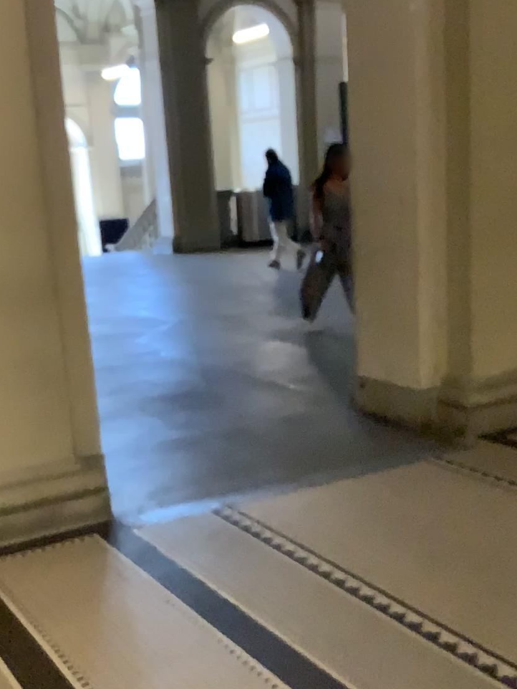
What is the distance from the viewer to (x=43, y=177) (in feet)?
13.3

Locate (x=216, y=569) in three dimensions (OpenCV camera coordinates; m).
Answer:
(-0.15, 0.79, 3.49)

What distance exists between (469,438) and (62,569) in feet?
7.14

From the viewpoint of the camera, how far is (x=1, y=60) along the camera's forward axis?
380 cm

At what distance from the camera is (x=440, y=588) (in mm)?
3196

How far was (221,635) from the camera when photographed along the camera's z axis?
9.72 ft

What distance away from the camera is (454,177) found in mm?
5017

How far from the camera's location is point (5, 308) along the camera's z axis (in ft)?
12.9

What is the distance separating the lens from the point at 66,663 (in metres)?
2.83

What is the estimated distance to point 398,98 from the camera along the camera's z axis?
5087 mm

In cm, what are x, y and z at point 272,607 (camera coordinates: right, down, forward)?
(4, 84, 315)

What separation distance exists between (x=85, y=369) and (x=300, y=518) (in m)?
1.10

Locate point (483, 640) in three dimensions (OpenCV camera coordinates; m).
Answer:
(0.64, 0.84, 2.82)

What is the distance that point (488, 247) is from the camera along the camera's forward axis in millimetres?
5022
